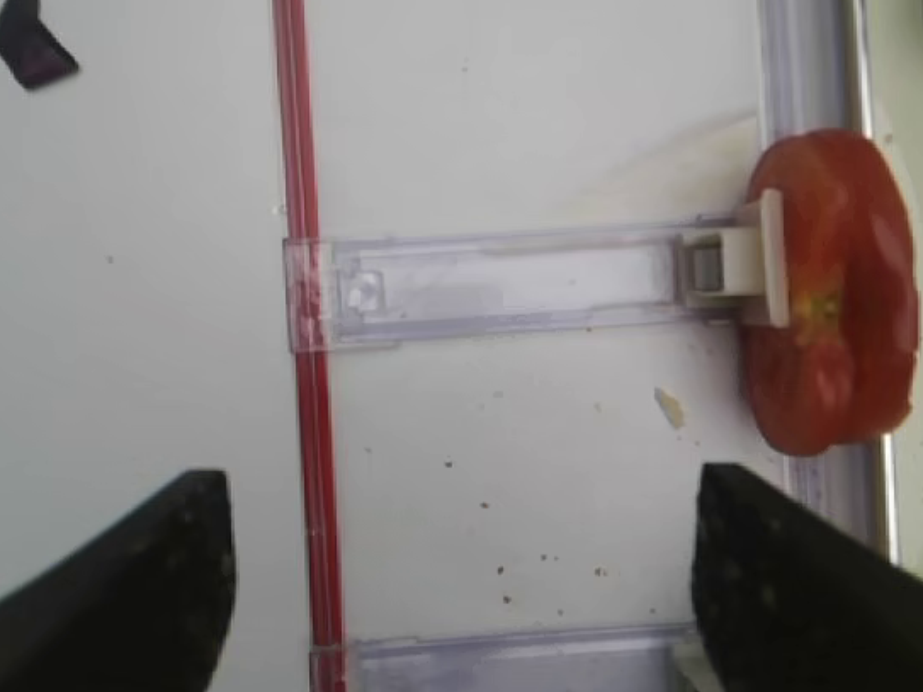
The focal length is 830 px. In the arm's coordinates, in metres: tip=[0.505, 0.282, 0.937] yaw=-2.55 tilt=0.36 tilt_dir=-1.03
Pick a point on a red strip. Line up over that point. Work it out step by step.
Red strip: pixel (293, 70)
Where the gripper would land: (449, 406)
Error right in the image ≈ -0.053 m
Error up in the image ≈ 0.115 m
Image right, in the arm's axes = (cos(yaw), sin(yaw)) = (cos(-2.55), sin(-2.55)) = (-0.830, -0.558)
Image up, in the arm's axes = (-sin(yaw), cos(yaw)) = (0.558, -0.830)
Move = error right × image right + error up × image up = -0.053 × (-0.830, -0.558) + 0.115 × (0.558, -0.830) = (0.108, -0.066) m
Goal = tip + move = (0.505, 0.282) + (0.108, -0.066) = (0.613, 0.216) m
Distance to move = √(0.108² + (-0.066)²) = 0.127 m
Lined up before the move (within 0.02 m)? 0.127 ≥ 0.02, so no
